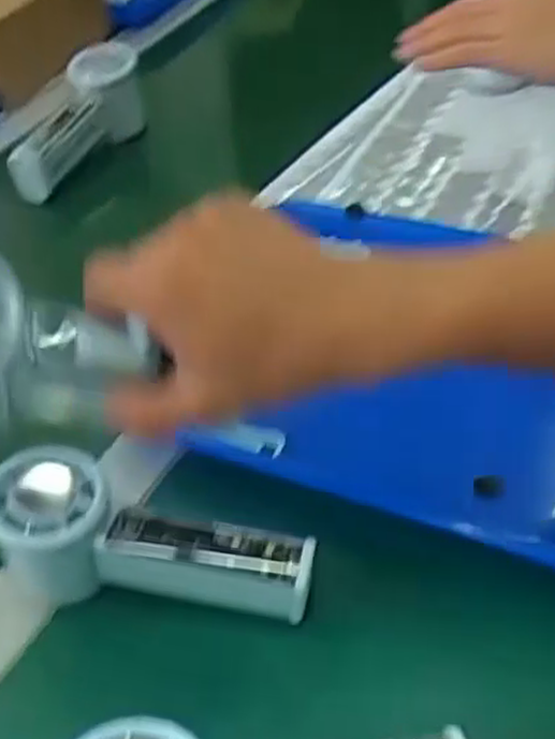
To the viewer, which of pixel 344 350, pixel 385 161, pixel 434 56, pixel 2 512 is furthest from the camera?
pixel 385 161

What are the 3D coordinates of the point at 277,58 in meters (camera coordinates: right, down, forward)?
(-0.003, -0.491, 1.456)

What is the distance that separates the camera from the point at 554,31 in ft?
1.75

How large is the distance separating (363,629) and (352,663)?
18mm

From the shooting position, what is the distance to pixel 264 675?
381 mm

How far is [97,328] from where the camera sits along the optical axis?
0.33 m

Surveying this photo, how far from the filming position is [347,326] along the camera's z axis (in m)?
0.32

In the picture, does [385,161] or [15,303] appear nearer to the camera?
[15,303]

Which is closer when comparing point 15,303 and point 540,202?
point 15,303

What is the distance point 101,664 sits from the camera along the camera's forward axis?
382 mm

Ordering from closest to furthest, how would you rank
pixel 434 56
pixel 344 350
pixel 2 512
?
pixel 344 350 < pixel 2 512 < pixel 434 56

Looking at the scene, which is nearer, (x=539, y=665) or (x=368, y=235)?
(x=539, y=665)

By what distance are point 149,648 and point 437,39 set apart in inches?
17.11

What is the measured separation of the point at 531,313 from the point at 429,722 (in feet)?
0.63

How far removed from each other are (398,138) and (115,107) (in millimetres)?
239

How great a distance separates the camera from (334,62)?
59.57 inches

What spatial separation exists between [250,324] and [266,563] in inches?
4.56

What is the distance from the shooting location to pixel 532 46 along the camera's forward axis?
535 mm

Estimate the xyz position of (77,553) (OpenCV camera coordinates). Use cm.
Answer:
(-9.2, 8.6, 36.8)

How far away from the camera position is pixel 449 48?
1.893 ft

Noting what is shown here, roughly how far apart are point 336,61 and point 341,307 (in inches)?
51.02

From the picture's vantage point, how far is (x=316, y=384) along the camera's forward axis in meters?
0.33

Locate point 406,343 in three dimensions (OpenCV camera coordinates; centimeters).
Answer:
(4.9, -0.8, 32.1)
